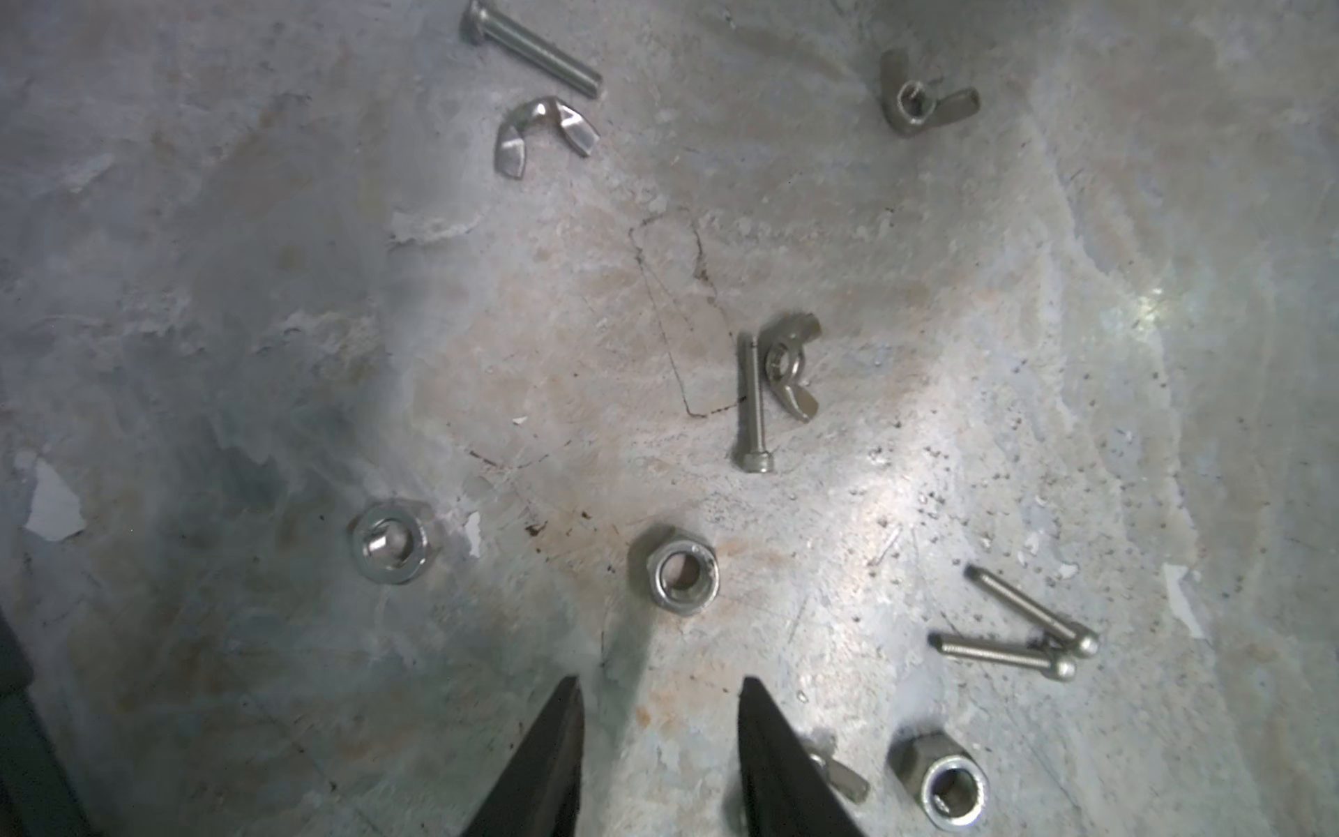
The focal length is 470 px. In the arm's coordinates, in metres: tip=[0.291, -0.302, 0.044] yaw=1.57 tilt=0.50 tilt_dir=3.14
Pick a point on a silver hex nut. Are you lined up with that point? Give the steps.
Silver hex nut: at (682, 571)
Going straight down, the gripper lands at: (663, 615)
Gap right in the image ≈ 0.005 m
Gap up in the image ≈ 0.012 m
Image right, in the arm's axes = (cos(yaw), sin(yaw)) = (cos(1.57), sin(1.57)) = (0.001, 1.000)
Image up, in the arm's axes = (-sin(yaw), cos(yaw)) = (-1.000, 0.001)
Move = gap right × image right + gap up × image up = 0.005 × (0.001, 1.000) + 0.012 × (-1.000, 0.001) = (-0.012, 0.005) m
New position = tip + move = (0.291, -0.302) + (-0.012, 0.005) = (0.279, -0.297) m
Length of the move = √((-0.012)² + 0.005²) = 0.013 m
Lined up (within 0.02 m)? 0.013 < 0.02, so yes
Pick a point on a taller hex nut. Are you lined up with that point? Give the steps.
Taller hex nut: at (946, 787)
Going straight down, the gripper lands at: (663, 615)
Gap right in the image ≈ 0.079 m
Gap up in the image ≈ -0.045 m
Image right, in the arm's axes = (cos(yaw), sin(yaw)) = (cos(1.57), sin(1.57)) = (0.001, 1.000)
Image up, in the arm's axes = (-sin(yaw), cos(yaw)) = (-1.000, 0.001)
Move = gap right × image right + gap up × image up = 0.079 × (0.001, 1.000) + (-0.045) × (-1.000, 0.001) = (0.045, 0.079) m
New position = tip + move = (0.291, -0.302) + (0.045, 0.079) = (0.336, -0.223) m
Length of the move = √(0.045² + 0.079²) = 0.091 m
Lined up (within 0.02 m)? 0.091 ≥ 0.02, so no
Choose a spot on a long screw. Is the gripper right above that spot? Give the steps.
Long screw: at (531, 52)
Going straight down, the gripper lands at: (663, 615)
Gap right in the image ≈ -0.036 m
Gap up in the image ≈ 0.146 m
Image right, in the arm's axes = (cos(yaw), sin(yaw)) = (cos(1.57), sin(1.57)) = (0.001, 1.000)
Image up, in the arm's axes = (-sin(yaw), cos(yaw)) = (-1.000, 0.001)
Move = gap right × image right + gap up × image up = -0.036 × (0.001, 1.000) + 0.146 × (-1.000, 0.001) = (-0.146, -0.036) m
New position = tip + move = (0.291, -0.302) + (-0.146, -0.036) = (0.145, -0.338) m
Length of the move = √((-0.146)² + (-0.036)²) = 0.150 m
Lined up (within 0.02 m)? 0.150 ≥ 0.02, so no
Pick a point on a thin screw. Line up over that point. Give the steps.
Thin screw: at (753, 401)
Going straight down, the gripper lands at: (663, 615)
Gap right in the image ≈ 0.025 m
Gap up in the image ≈ 0.057 m
Image right, in the arm's axes = (cos(yaw), sin(yaw)) = (cos(1.57), sin(1.57)) = (0.001, 1.000)
Image up, in the arm's axes = (-sin(yaw), cos(yaw)) = (-1.000, 0.001)
Move = gap right × image right + gap up × image up = 0.025 × (0.001, 1.000) + 0.057 × (-1.000, 0.001) = (-0.057, 0.025) m
New position = tip + move = (0.291, -0.302) + (-0.057, 0.025) = (0.234, -0.277) m
Length of the move = √((-0.057)² + 0.025²) = 0.062 m
Lined up to begin with (within 0.02 m)? 0.062 ≥ 0.02, so no
